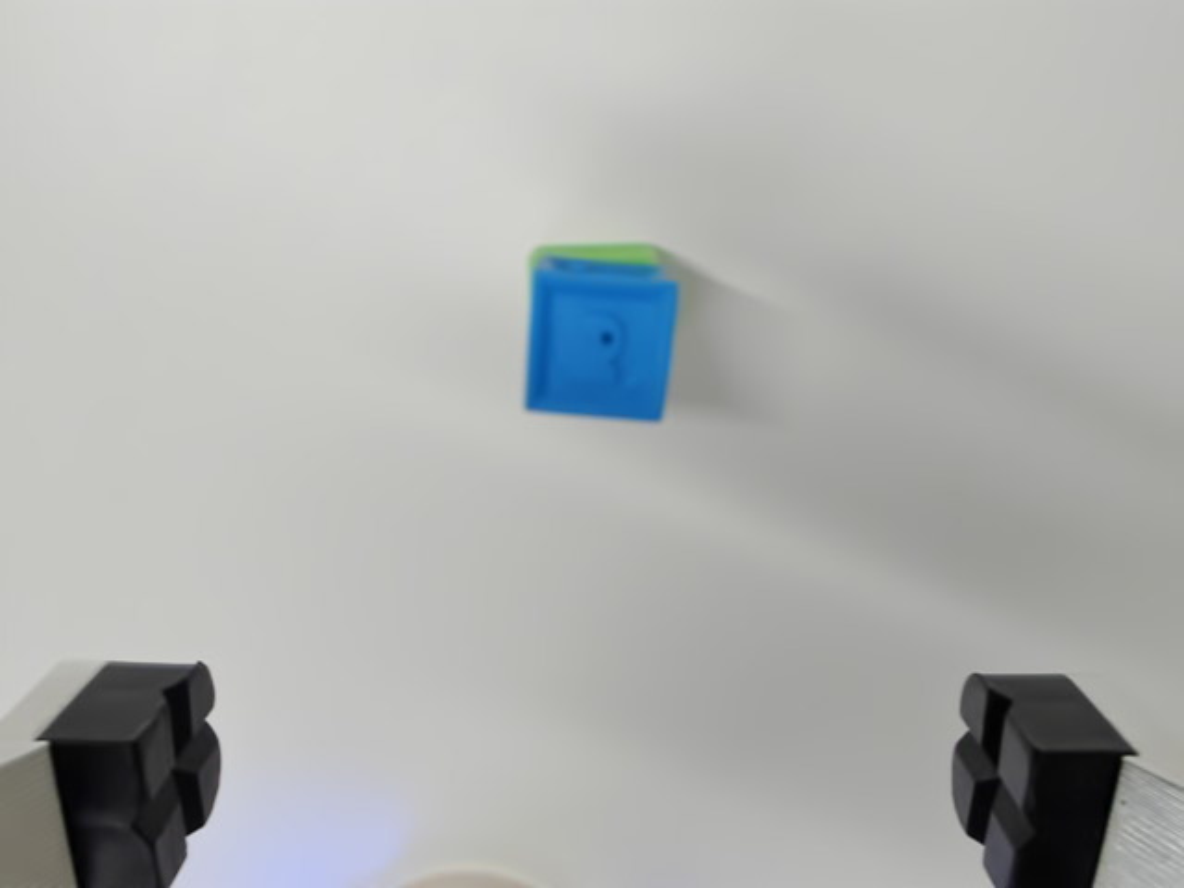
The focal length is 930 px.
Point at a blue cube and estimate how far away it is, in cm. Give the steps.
Position in the image: (602, 319)
Edge pixels: (531, 329), (671, 343)
Span in the image = √((671 - 531)² + (343 - 329)²) = 141 px
True span ≈ 5.2 cm
Depth = focal length × true span / span in the image = 930 × 5.2 / 141 = 34.3 cm
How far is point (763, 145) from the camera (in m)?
0.425
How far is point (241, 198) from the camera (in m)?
0.432
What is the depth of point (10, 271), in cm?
44.1
